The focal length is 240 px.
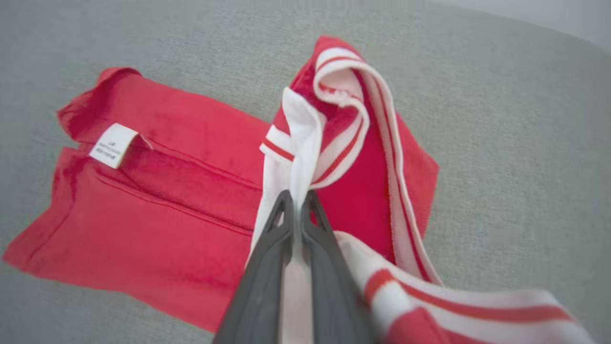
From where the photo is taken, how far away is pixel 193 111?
18.7 cm

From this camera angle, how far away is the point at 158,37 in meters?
0.235

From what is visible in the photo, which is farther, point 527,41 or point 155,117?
point 527,41

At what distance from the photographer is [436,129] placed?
20.8cm

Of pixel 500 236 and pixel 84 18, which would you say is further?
pixel 84 18

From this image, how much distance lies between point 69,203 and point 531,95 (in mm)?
433

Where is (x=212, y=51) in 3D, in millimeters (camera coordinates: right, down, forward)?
(-94, -137, 230)

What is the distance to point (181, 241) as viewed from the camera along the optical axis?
17.5 centimetres

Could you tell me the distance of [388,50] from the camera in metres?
0.235

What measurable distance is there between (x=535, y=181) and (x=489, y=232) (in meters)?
0.071

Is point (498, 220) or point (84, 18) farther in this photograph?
point (84, 18)

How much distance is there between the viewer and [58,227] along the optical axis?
17.3 cm

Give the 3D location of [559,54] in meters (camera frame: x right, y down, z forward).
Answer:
(0.296, -0.156, 0.252)

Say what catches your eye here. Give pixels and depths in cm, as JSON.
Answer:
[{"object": "garment", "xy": [157, 201], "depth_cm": 17.9}]

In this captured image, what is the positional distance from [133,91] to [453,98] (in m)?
0.287

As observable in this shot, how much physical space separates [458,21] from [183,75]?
1.009ft

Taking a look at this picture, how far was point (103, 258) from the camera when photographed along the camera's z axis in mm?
172

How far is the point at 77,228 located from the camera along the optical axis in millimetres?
174
